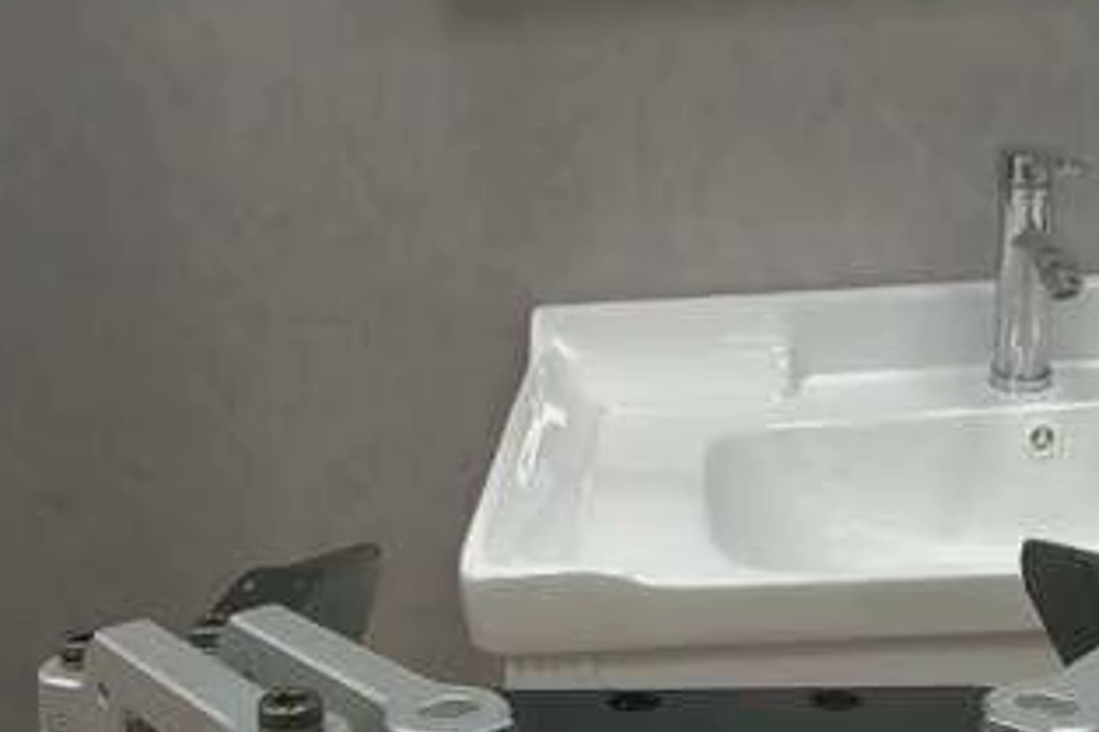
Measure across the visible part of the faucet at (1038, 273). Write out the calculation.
Real size ≈ 20.0 cm
Edges: (1035, 395), (1043, 150)
Size in pixels = √((1043 - 1035)² + (395 - 150)²) = 245 px
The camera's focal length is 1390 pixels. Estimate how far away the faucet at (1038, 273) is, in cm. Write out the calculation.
Depth = focal length · real size / size in pixels = 1390 · 20.0 / 245 = 113.5 cm
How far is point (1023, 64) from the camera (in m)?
1.133
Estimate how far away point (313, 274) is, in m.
1.184
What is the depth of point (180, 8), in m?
1.139
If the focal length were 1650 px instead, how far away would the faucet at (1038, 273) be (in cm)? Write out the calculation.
Depth = focal length · real size / size in pixels = 1650 · 20.0 / 245 = 134.7 cm
